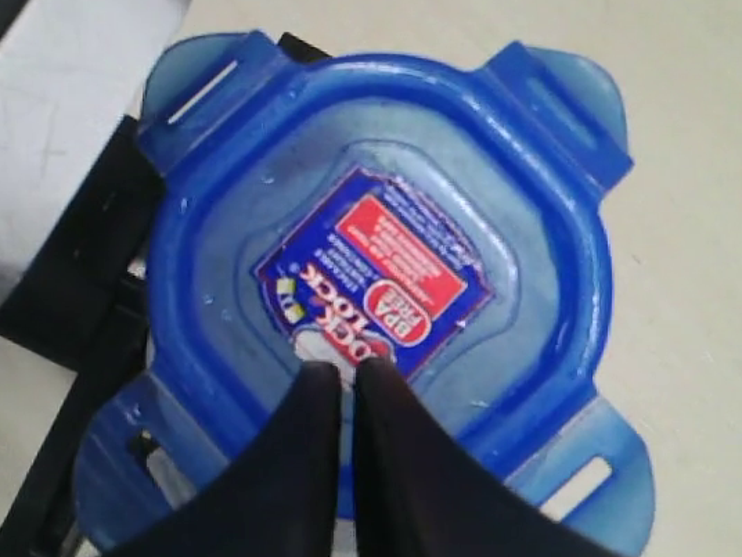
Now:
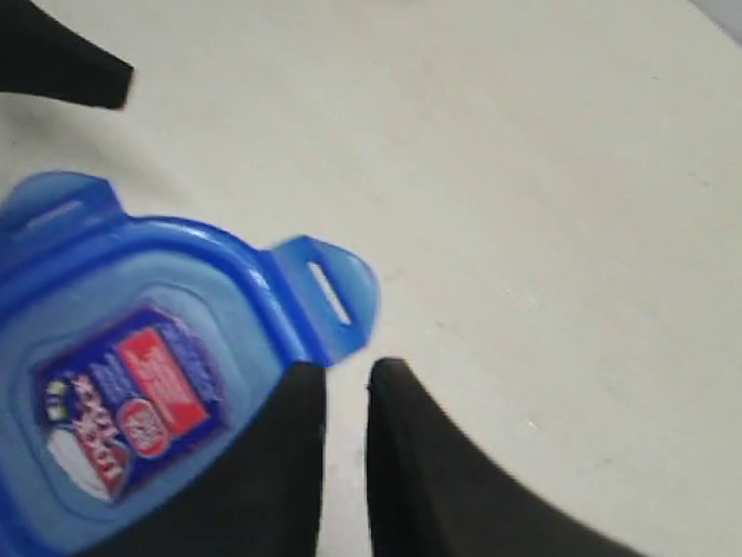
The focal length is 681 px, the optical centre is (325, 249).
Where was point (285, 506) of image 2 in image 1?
on the gripper
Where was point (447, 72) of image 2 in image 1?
out of view
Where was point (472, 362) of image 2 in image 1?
[686, 303]
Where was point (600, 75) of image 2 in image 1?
out of view
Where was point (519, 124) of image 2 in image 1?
out of view
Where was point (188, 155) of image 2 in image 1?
hidden
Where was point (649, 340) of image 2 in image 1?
out of view
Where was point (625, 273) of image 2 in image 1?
out of view
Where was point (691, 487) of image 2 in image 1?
out of view
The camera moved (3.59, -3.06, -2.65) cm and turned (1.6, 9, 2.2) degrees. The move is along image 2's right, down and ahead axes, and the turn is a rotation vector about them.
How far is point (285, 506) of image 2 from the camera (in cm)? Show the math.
In image 1: it moves with the camera, so can't triangulate
Estimated depth ≈ 7.1 cm
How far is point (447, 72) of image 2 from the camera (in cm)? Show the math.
In image 1: out of view, so can't triangulate
Estimated depth ≈ 40.3 cm
